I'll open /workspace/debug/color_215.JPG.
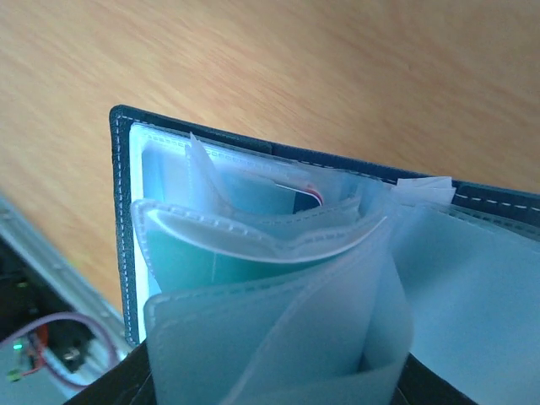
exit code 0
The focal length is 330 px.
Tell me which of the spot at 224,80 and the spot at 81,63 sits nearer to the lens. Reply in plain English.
That would be the spot at 224,80.
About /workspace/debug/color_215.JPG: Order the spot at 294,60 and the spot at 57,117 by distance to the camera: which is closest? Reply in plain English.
The spot at 294,60 is closer to the camera.
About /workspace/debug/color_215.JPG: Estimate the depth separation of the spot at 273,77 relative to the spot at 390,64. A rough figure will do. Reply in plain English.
The gap is 0.03 meters.
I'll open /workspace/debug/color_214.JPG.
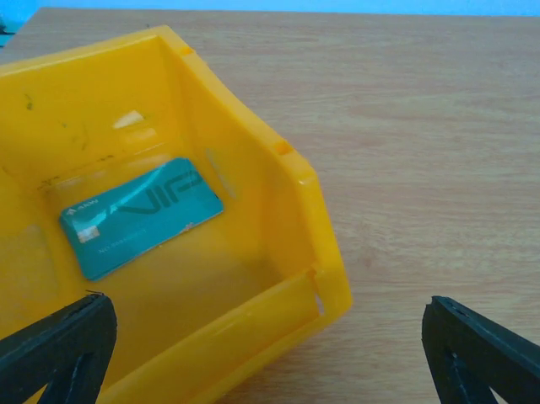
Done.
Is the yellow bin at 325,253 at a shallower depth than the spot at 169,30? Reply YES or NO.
YES.
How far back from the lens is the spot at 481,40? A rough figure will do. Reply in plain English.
Approximately 0.36 meters.
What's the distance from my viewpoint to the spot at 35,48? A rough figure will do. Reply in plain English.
The spot at 35,48 sits about 0.32 meters away.
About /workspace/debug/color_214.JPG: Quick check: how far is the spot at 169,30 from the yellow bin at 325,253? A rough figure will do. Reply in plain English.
That's roughly 0.15 meters.
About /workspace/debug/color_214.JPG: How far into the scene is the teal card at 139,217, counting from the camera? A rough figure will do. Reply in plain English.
Around 0.20 meters.
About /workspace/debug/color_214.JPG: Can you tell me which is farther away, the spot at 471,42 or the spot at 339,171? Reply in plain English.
The spot at 471,42 is deeper.
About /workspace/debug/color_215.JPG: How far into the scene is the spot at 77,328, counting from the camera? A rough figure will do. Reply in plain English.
It's roughly 0.35 meters from the lens.
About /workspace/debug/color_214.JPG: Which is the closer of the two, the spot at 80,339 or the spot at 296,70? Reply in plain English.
I'd say the spot at 80,339.
